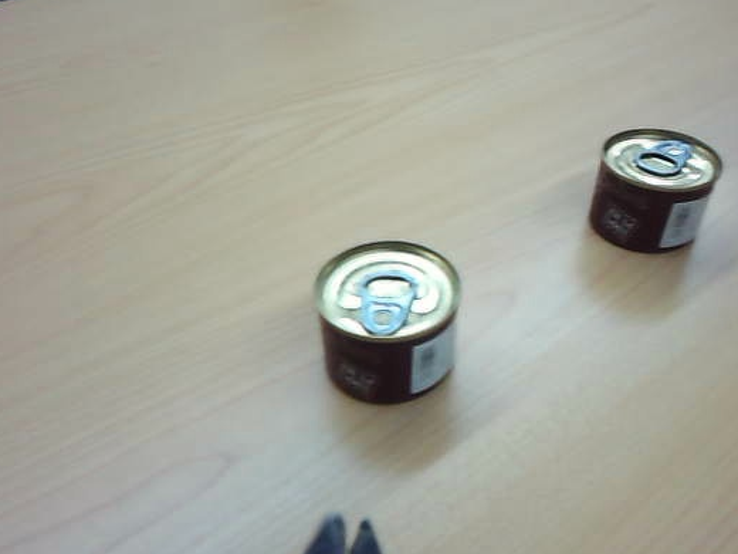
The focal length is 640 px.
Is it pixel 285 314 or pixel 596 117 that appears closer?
pixel 285 314

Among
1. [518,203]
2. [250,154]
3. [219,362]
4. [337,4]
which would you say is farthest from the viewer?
[337,4]

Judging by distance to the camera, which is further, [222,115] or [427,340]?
[222,115]

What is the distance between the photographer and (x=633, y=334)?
0.26m

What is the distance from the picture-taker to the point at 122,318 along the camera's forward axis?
28.9 centimetres

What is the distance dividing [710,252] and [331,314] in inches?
7.64

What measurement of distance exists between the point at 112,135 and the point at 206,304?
0.18m

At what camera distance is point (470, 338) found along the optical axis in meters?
0.27

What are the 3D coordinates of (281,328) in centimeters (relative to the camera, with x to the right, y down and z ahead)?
(-3.7, 2.2, 27.9)

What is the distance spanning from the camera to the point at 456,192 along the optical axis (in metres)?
0.35

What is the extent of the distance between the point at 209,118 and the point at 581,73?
10.46 inches

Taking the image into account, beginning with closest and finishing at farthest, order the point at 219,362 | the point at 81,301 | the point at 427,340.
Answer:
1. the point at 427,340
2. the point at 219,362
3. the point at 81,301

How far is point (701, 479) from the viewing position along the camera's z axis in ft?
0.69

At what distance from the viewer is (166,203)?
0.36 metres

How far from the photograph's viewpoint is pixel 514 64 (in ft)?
1.59

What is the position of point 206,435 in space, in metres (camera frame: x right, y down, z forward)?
(-0.059, 0.058, 0.238)

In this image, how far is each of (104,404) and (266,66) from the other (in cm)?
32.2

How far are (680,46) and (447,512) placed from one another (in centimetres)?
44.5

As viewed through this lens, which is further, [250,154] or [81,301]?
[250,154]

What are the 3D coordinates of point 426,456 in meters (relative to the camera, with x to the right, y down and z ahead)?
(0.020, 0.063, 0.225)

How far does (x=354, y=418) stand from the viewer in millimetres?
239

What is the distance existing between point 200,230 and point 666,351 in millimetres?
228

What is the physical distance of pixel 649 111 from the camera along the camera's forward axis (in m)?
0.42
